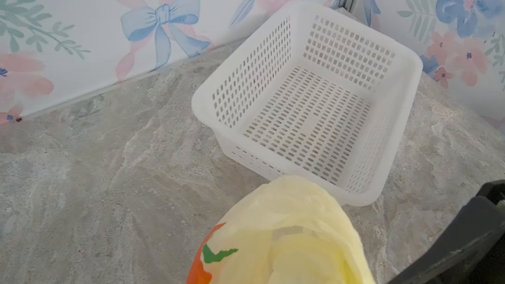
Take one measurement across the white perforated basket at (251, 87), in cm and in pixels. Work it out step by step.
Physical size ≈ 26.7 cm
Edge pixels: (225, 59), (400, 140)
Size in the image = √((400 − 225)² + (140 − 59)²) = 193 px
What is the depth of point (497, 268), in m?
0.165
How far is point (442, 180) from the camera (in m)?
0.541
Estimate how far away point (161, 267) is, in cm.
37.7
